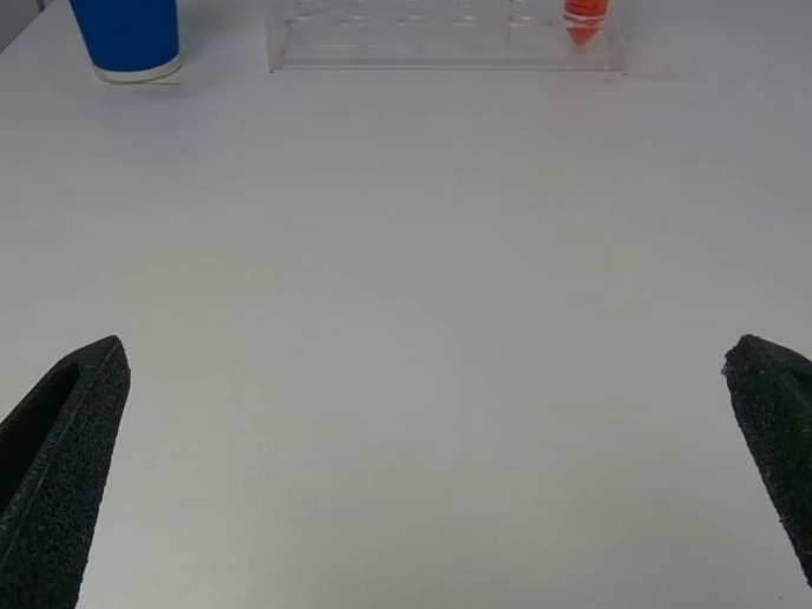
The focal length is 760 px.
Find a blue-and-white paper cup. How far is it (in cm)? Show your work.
Pixel: (144, 28)
Opposite edges: (78, 22), (176, 14)
Apparent size = √((176 - 78)² + (22 - 14)²) = 98 px
Physical size ≈ 6.1 cm
Distance = focal length · physical size / apparent size = 760 · 6.1 / 98 = 47.3 cm
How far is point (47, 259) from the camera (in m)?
0.36
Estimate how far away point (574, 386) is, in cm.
29.7
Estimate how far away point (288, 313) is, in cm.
33.0
